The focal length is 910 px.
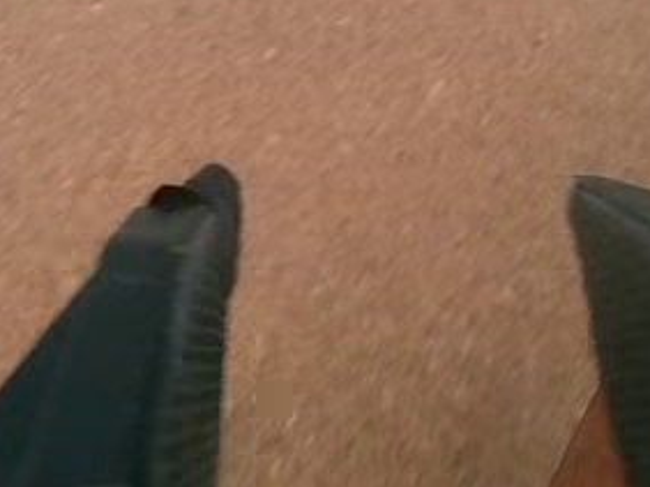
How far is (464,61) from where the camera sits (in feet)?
0.803

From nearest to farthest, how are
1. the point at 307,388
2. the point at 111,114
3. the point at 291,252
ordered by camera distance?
the point at 307,388 < the point at 291,252 < the point at 111,114

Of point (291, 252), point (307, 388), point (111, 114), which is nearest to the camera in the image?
point (307, 388)

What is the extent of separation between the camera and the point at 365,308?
0.194 m

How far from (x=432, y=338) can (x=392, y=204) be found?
3.7 cm

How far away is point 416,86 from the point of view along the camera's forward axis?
239 mm

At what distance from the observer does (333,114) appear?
0.767ft

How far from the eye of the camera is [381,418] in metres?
0.178

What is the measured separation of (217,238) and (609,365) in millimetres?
44

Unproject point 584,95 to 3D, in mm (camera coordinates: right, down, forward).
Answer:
(68, -38, 233)

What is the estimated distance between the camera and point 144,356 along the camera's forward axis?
71mm

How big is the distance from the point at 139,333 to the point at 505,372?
4.80 inches

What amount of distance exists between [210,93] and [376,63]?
4.6cm

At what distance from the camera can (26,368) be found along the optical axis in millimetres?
73

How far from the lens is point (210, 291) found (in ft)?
0.290

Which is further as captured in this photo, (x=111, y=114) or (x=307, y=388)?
(x=111, y=114)

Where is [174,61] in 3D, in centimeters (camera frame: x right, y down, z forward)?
(-4.2, -5.1, 25.2)

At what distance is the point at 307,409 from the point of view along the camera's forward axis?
0.180m

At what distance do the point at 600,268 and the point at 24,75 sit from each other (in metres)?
0.197

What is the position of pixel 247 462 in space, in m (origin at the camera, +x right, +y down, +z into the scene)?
(-0.014, 0.040, 0.174)

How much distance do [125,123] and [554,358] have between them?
0.123m
